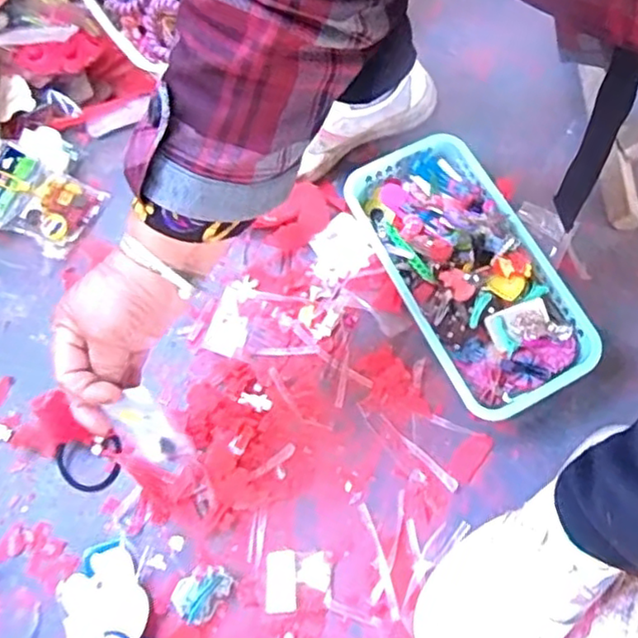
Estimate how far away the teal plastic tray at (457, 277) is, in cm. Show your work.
Endpoints: (399, 148), (548, 396)
Actual size: about 26.6 cm
Apparent size = sqrt((548 - 399)^2 + (396 - 148)^2) = 289 px
Focal length: about 650 px
Distance from the camera = focal length * actual size / apparent size = 650 * 26.6 / 289 = 59.8 cm
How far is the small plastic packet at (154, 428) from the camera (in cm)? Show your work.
Endpoints: (122, 391), (181, 465)
Actual size: about 6.4 cm
Apparent size = sqrt((181 - 122)^2 + (465 - 391)^2) = 95 px
Distance from the camera = focal length * actual size / apparent size = 650 * 6.4 / 95 = 43.8 cm
